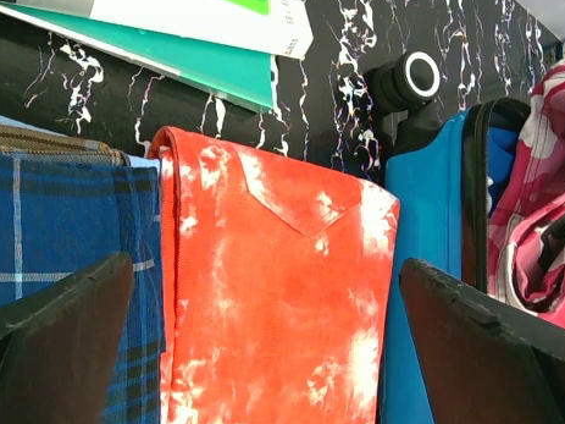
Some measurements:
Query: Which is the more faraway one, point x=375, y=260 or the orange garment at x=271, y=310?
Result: point x=375, y=260
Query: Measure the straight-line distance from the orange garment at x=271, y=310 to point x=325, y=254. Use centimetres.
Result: roughly 6.9 centimetres
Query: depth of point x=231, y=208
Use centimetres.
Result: roughly 33.0 centimetres
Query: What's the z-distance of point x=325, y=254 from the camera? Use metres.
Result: roughly 0.390 metres
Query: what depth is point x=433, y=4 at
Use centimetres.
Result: roughly 60.2 centimetres
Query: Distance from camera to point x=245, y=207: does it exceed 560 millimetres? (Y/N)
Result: N
